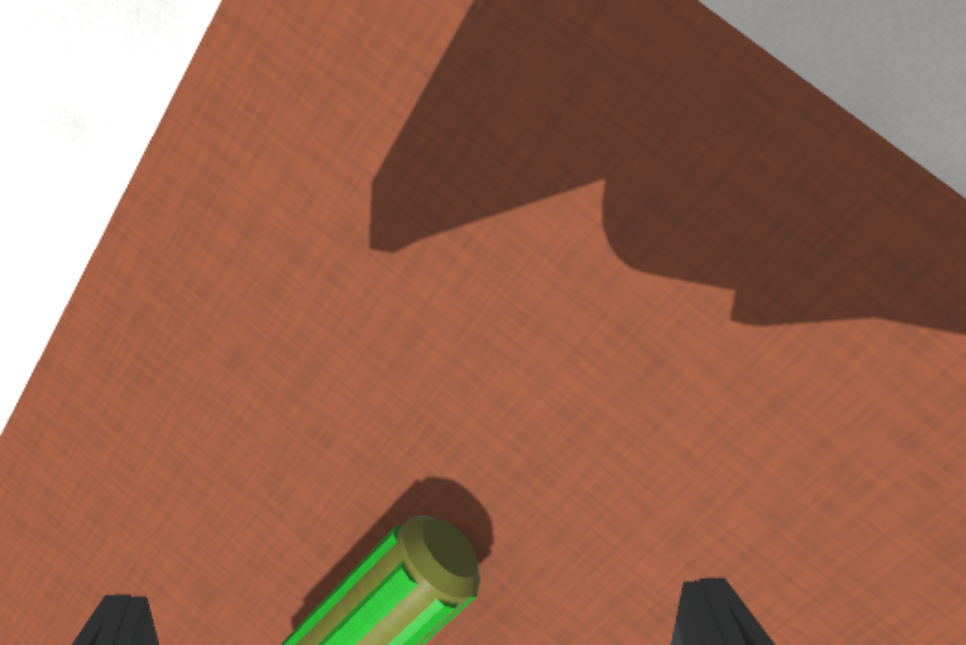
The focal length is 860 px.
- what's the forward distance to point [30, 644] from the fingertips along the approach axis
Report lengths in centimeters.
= 9.1
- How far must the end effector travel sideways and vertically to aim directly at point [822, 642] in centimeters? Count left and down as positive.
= -8.4, +5.4
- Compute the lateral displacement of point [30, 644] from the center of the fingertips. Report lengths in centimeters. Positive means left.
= +10.9
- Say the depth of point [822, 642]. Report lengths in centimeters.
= 17.5
